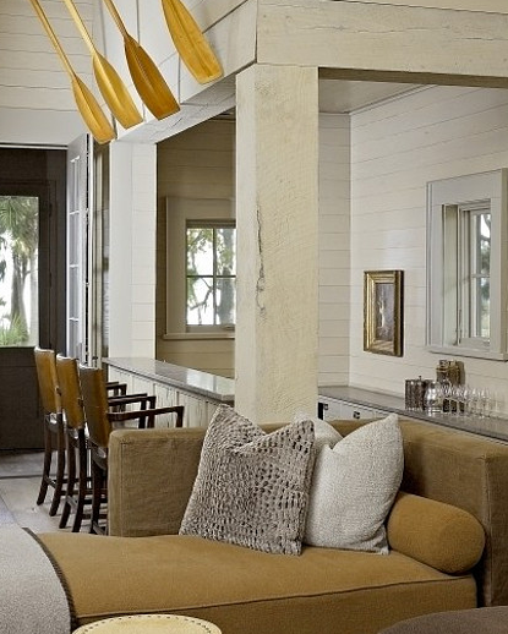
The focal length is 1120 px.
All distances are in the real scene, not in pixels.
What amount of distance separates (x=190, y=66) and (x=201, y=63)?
60mm

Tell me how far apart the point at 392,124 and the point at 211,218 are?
171cm

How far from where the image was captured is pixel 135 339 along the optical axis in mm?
7205

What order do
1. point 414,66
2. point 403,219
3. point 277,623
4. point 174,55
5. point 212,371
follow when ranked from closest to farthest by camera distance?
point 277,623 → point 414,66 → point 174,55 → point 403,219 → point 212,371

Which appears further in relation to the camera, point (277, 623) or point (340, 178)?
point (340, 178)

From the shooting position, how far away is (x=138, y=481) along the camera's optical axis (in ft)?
12.4

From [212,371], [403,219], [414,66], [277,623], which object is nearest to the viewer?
[277,623]

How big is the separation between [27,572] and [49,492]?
162 inches

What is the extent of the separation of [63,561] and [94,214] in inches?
162

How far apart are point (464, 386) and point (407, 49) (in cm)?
214

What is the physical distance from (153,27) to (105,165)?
1311 millimetres

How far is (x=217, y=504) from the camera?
11.8 feet

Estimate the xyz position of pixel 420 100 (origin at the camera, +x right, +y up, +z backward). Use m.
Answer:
(0.97, 1.26, -6.55)

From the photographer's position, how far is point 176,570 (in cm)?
319

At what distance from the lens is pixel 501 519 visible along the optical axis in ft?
11.4

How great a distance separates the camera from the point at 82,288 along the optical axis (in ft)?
24.1

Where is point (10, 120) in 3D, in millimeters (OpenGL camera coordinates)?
(-1578, 1273, -7169)

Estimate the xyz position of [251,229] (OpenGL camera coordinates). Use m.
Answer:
(-0.01, 0.34, -4.41)

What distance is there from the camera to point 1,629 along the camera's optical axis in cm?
285

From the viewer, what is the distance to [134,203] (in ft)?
23.3

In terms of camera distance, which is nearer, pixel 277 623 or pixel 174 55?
pixel 277 623

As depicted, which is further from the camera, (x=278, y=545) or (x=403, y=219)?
(x=403, y=219)

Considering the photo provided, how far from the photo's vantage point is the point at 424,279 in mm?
6534
